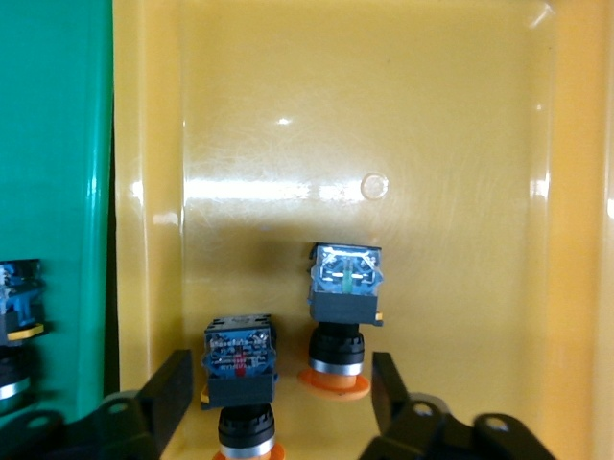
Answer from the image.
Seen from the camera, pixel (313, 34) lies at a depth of 20.8 centimetres.
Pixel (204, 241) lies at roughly 20.6 centimetres from the camera.
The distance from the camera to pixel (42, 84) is 19.6 centimetres.
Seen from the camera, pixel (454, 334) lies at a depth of 22.2 centimetres.
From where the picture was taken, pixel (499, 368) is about 22.6 centimetres away.
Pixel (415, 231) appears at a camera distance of 21.7 centimetres.
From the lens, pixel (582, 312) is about 20.9 centimetres away.
